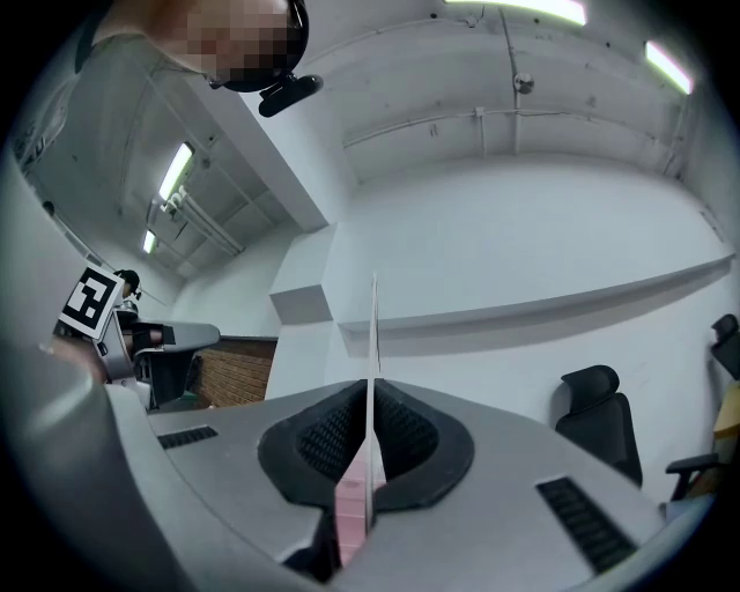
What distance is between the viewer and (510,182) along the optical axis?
1.01 meters

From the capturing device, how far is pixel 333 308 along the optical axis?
91.8cm

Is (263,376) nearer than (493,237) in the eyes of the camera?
No

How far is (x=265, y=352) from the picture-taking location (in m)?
1.28

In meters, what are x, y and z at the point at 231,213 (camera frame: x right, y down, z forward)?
(-2.178, -1.252, 2.174)

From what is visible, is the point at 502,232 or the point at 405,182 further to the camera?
the point at 405,182

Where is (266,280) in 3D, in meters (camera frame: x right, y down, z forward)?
(-1.026, -0.126, 1.569)

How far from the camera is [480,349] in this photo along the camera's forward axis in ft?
2.43

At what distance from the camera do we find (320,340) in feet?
2.87

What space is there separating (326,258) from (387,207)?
736 millimetres

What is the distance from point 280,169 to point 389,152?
3.952 ft

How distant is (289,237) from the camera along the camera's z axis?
73.28 inches

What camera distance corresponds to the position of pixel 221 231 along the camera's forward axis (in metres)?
2.17

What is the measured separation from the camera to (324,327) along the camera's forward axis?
0.91 m

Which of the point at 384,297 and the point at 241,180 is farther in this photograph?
the point at 241,180

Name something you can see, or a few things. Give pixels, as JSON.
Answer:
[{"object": "notebook", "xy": [372, 337]}]

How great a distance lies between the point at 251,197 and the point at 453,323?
2.77 m

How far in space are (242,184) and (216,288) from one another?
156.0cm
